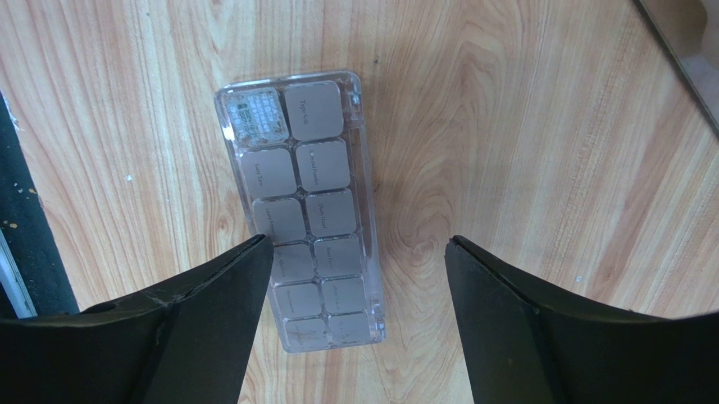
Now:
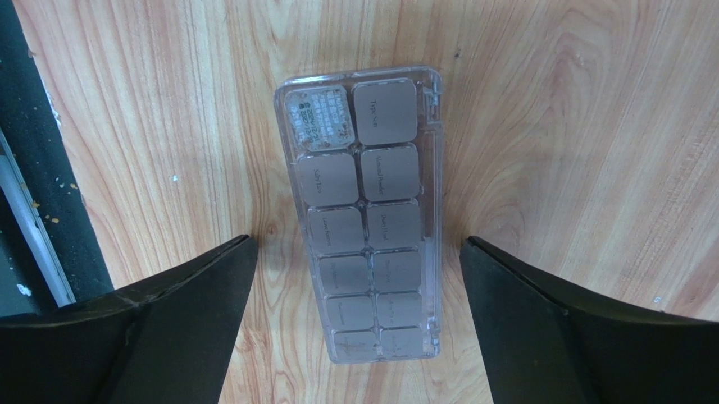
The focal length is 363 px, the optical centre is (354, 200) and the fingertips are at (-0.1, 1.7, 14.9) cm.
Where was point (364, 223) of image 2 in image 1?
[304, 213]
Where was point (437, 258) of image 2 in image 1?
[375, 245]
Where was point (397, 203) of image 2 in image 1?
[331, 193]
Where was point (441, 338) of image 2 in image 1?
[388, 324]
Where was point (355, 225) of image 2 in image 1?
[296, 214]
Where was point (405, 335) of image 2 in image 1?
[352, 320]
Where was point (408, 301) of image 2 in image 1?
[351, 286]
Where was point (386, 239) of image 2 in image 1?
[325, 227]
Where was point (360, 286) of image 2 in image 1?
[306, 273]
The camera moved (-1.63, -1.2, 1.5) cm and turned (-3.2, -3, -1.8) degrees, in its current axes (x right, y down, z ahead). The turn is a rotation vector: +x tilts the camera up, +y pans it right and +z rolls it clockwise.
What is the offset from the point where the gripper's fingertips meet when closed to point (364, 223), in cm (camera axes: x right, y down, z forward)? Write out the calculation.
Same point in image 1: (304, 213)
Lens distortion: small
Corrected for the turn = (304, 213) rotated by (3.2, 3, 1.8) degrees = (323, 191)
Shift in x = 323 − 364 = -41 px
Pixels from centre = 323 − 354 = -31 px
Depth = (focal length × move right − pixels from centre × move ahead) ÷ shift = (363 × (-1.63) − (-31) × 1.5) ÷ (-41) = (-591.69 − (-46.5)) ÷ (-41) = -545.19 ÷ (-41) = 13.3 cm
Right of the camera = (x − centre x) × depth ÷ focal length = (364 − 354) × 13.3 ÷ 363 = 0.4 cm
Down from the camera = (y − centre y) × depth ÷ focal length = (223 − 200) × 13.3 ÷ 363 = 0.8 cm
Offset = (right, down, depth) − fingertips = (0.4, 0.8, 13.3) − (-0.1, 1.7, 14.9) = (0.5, -0.9, -1.6) cm
Between the fingers? no
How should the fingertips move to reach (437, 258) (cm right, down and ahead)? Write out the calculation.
Same point in image 1: (375, 245)
Lens distortion: small
Corrected for the turn = (375, 245) rotated by (3.2, 3, 1.8) degrees = (393, 226)
Shift in x = 393 − 437 = -44 px
Pixels from centre = 393 − 354 = 39 px
Depth = (focal length × move right − pixels from centre × move ahead) ÷ shift = (363 × (-1.63) − 39 × 1.5) ÷ (-44) = (-591.69 − 58.5) ÷ (-44) = -650.19 ÷ (-44) = 14.8 cm
Right of the camera = (x − centre x) × depth ÷ focal length = (437 − 354) × 14.8 ÷ 363 = 3.4 cm
Down from the camera = (y − centre y) × depth ÷ focal length = (258 − 200) × 14.8 ÷ 363 = 2.4 cm
Offset = (right, down, depth) − fingertips = (3.4, 2.4, 14.8) − (-0.1, 1.7, 14.9) = (3.5, 0.7, -0.1) cm
Between the fingers? maybe
